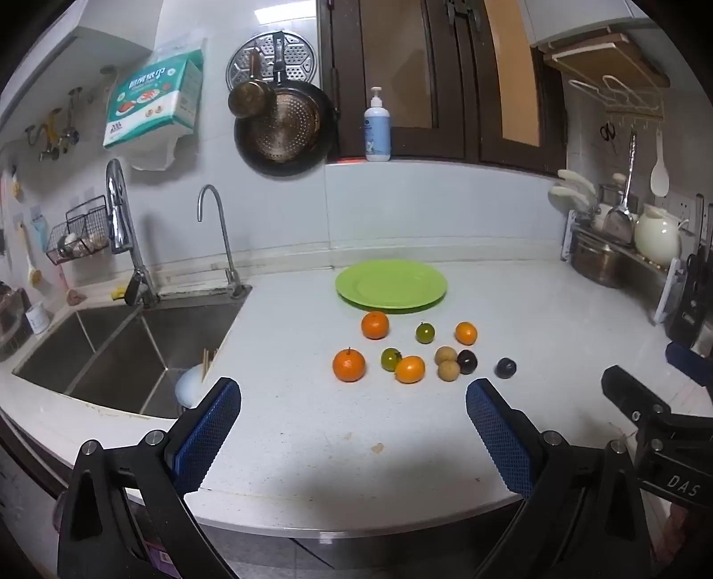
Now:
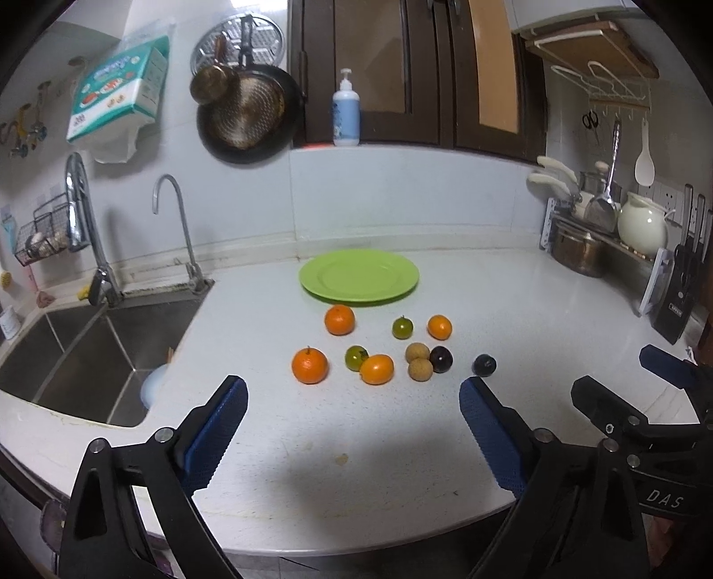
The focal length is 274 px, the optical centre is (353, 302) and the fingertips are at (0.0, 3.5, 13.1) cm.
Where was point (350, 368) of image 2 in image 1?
[386, 368]
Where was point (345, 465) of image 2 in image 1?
[380, 453]
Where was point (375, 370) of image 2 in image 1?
[409, 370]
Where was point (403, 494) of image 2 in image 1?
[431, 479]
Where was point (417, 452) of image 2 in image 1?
[444, 442]
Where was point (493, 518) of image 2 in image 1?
[506, 510]
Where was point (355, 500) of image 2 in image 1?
[389, 484]
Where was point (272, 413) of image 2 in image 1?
[313, 407]
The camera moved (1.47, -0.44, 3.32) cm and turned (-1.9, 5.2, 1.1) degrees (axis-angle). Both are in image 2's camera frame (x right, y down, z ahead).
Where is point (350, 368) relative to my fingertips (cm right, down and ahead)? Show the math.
Match in image 1: (386, 368)
Lens distortion: small
Corrected for the turn = (386, 368) rotated by (1.9, -5.2, -1.1) degrees = (362, 358)
Shift in x = 362 − 350 = 12 px
Pixels from centre = 362 − 353 = 9 px
Depth = (focal length × move right − pixels from centre × move ahead) / shift = (274 × 1.47 − 9 × 3.32) / 12 = (402.78 − 29.88) / 12 = 372.9 / 12 = 31.1 cm
Right of the camera ≈ -0.3 cm
Down from the camera ≈ 7.7 cm
Offset = (right, down, depth) − fingertips = (-0.3, 7.7, 31.1) − (0.0, 3.5, 13.1) = (-0.3, 4.2, 18.0) cm
Would closing now pinch that exact spot? no
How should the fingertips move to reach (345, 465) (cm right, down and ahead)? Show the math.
Match in image 1: (380, 453)
Lens distortion: too large to triangulate
Depth ≈ 20.7 cm
Right of the camera ≈ -0.7 cm
Down from the camera ≈ 14.1 cm
Offset = (right, down, depth) − fingertips = (-0.7, 14.1, 20.7) − (0.0, 3.5, 13.1) = (-0.7, 10.6, 7.6) cm
Would closing now pinch that exact spot? no
